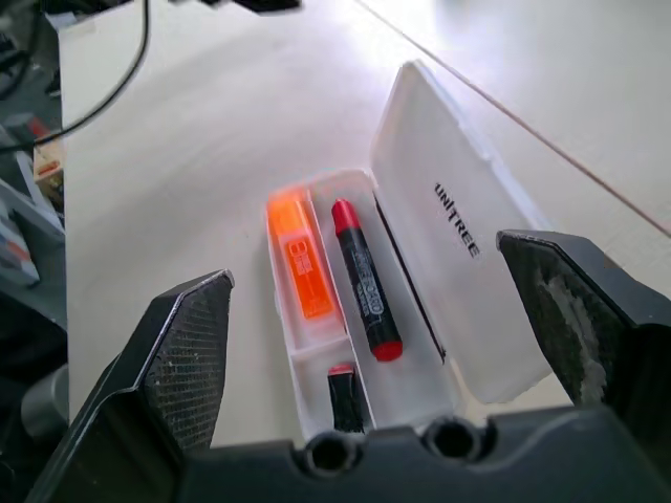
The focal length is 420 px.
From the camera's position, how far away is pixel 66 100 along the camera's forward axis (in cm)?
44.3

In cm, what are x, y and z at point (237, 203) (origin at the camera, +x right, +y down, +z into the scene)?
(-7.3, -3.7, 32.5)

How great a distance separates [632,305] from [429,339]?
0.184 metres

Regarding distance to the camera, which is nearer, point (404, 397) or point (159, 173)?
point (404, 397)

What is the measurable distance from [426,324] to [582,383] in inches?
6.96

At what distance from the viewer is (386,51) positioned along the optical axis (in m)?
0.430

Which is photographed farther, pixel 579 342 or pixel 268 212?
pixel 268 212

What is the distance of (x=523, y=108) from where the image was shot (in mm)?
352

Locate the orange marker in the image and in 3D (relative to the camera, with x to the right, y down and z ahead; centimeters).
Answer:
[299,261], at (-2.1, 0.7, 27.6)

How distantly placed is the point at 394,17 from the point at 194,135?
0.268 meters

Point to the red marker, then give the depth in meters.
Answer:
[364,279], 0.254 meters

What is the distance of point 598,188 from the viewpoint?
0.296 meters

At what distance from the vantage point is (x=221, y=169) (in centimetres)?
35.3

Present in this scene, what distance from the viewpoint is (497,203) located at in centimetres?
17.9

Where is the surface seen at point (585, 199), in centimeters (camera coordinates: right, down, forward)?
(18.2, -3.7, 29.1)

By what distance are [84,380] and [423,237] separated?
22.7cm

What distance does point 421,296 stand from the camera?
0.787 ft

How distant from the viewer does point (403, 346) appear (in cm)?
24.0

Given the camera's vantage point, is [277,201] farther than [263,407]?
Yes
